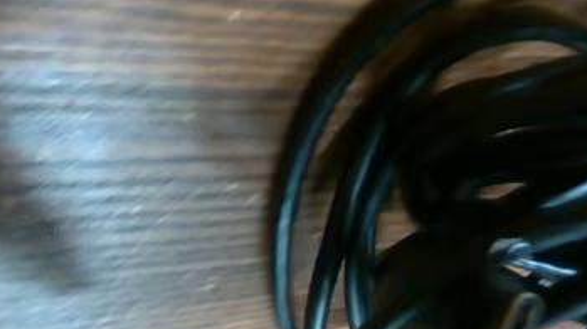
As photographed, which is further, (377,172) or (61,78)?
(377,172)

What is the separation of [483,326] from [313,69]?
0.048 meters

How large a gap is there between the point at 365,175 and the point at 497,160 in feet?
0.073

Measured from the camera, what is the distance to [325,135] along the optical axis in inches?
3.91

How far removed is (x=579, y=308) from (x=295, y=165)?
0.052 meters

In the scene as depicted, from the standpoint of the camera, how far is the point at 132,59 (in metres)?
0.075

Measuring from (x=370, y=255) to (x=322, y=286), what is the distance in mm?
12

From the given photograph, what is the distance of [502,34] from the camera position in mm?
97

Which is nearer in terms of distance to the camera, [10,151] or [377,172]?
[10,151]

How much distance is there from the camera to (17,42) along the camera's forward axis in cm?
6.7

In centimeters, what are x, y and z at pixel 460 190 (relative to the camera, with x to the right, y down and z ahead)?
(2.9, 0.5, 9.9)

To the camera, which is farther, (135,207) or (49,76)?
(135,207)

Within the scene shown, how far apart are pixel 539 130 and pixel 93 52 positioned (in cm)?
6.9

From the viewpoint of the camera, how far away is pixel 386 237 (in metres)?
0.123

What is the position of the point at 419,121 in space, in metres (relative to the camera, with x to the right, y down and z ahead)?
(0.022, -0.007, 0.099)

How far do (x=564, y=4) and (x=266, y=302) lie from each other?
0.280 ft

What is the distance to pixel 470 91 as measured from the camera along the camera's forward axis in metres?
0.098

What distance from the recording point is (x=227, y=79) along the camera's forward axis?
8.4cm

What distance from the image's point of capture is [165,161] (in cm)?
8.8

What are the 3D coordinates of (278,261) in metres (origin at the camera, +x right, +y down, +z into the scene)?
(-0.003, 0.020, 0.114)

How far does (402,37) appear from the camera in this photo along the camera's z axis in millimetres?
92
